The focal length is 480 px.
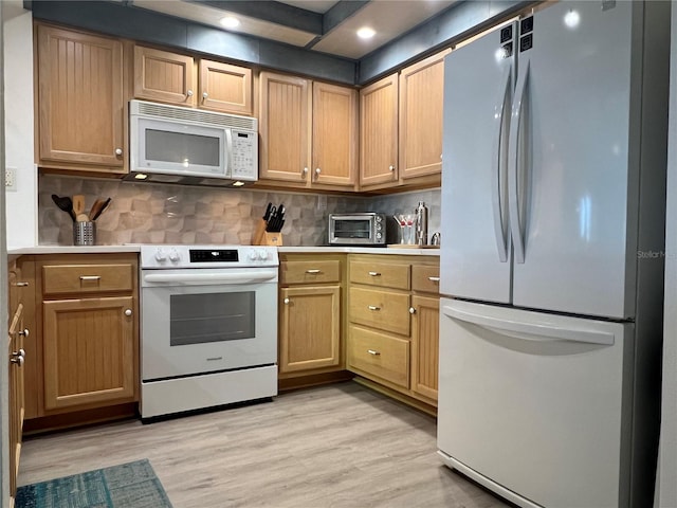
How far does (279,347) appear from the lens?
10.1 ft

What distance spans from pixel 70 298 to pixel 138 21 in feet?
5.49

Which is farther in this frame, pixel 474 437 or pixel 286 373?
pixel 286 373

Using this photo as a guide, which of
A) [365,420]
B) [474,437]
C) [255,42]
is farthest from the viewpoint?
[255,42]

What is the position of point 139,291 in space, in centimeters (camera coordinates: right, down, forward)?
(-111, 21, 264)

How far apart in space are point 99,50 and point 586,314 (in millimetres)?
2877

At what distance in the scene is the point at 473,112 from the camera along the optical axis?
6.40ft

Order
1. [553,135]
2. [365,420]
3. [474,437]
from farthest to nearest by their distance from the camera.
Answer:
[365,420] > [474,437] > [553,135]

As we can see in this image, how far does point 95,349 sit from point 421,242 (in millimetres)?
2113

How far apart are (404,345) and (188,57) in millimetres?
2245

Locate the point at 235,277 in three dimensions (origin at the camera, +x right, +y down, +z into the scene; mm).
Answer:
(-622, 144, 2867)

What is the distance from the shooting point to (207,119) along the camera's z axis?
305cm

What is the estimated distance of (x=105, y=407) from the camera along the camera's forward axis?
2.65 meters

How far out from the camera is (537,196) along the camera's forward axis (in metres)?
1.66

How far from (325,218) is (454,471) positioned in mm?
2321

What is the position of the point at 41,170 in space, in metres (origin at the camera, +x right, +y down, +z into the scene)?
(-1.74, -0.49, 2.78)

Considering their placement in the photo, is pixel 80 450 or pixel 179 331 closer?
pixel 80 450

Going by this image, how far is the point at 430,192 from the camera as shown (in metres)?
3.43

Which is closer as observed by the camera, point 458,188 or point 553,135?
point 553,135

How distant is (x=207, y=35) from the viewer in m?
3.04

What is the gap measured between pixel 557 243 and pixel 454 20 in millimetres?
1774

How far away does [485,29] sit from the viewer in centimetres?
264

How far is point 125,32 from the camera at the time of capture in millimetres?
2807
